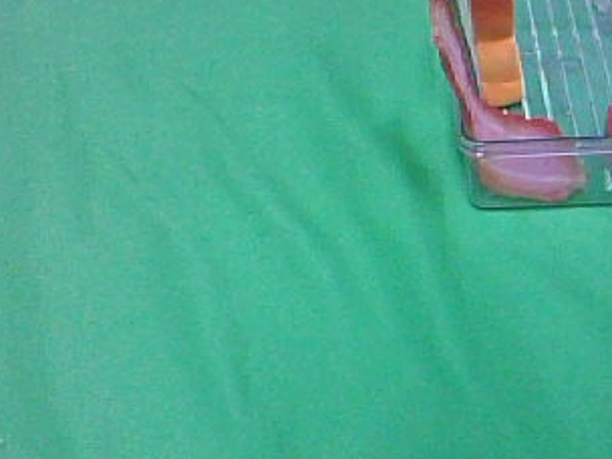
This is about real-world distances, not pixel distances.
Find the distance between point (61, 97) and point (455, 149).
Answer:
About 20.7 centimetres.
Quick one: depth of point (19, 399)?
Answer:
About 41.8 centimetres.
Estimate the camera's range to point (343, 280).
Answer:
About 43.8 centimetres.
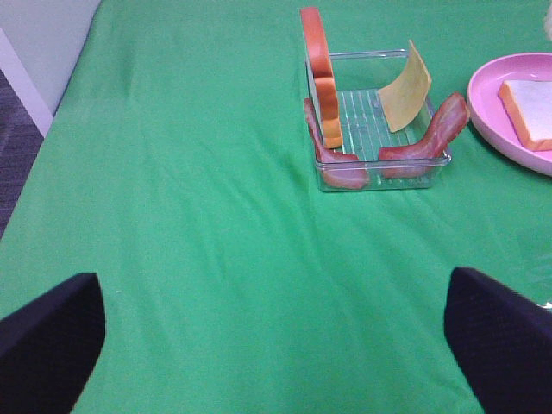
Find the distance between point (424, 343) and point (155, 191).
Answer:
About 30.7 centimetres.
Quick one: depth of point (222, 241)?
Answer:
About 42.6 centimetres.
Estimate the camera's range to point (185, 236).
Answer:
About 43.1 centimetres.
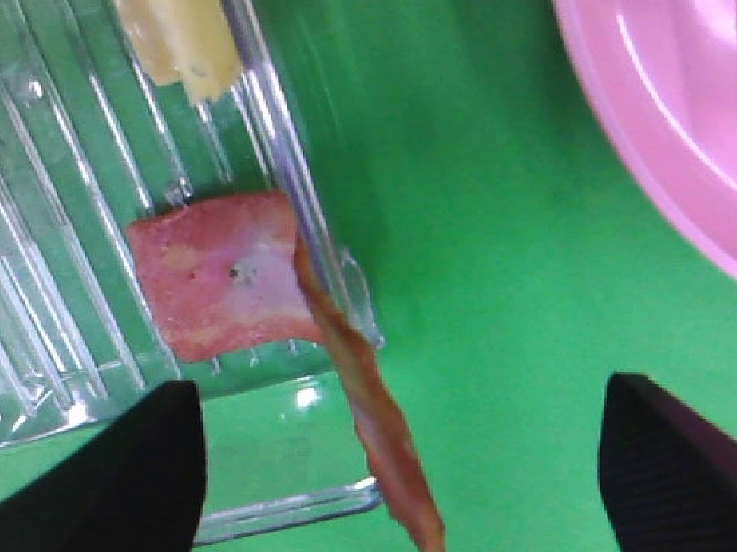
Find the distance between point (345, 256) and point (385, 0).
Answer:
About 6.5 centimetres.
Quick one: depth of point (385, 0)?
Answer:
About 16.4 centimetres.
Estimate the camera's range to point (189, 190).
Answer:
About 18.3 centimetres.
